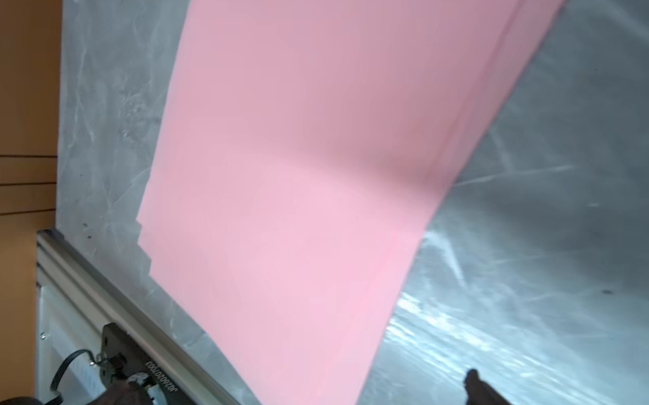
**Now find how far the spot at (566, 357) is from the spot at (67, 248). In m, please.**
about 0.513 metres

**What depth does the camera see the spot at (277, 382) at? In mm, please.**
about 234 millimetres

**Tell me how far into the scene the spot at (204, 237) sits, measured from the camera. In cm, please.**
about 26.4 centimetres

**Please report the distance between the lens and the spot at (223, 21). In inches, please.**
about 9.3 inches

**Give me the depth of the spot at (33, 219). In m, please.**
about 0.447 metres

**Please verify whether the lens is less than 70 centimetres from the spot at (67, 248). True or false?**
true

